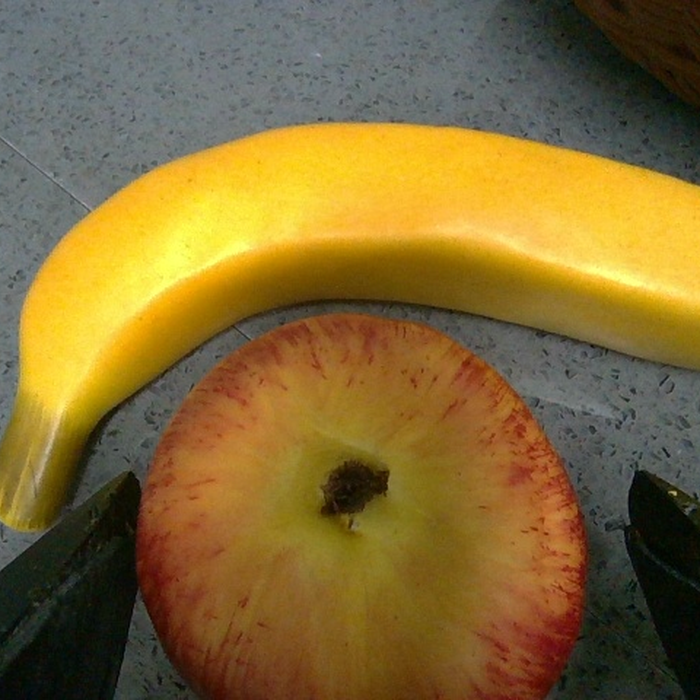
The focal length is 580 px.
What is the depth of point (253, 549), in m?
0.072
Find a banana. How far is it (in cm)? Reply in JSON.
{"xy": [635, 261], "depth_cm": 11.6}
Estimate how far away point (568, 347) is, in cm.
14.4
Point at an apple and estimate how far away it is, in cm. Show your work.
Position in the image: (362, 528)
Edge pixels: (142, 506), (578, 506)
Size in pixels = 578 - 142 = 436 px
Real size: about 5.9 cm
Depth = focal length * real size / size in pixels = 580 * 5.9 / 436 = 7.8 cm
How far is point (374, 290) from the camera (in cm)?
13.9
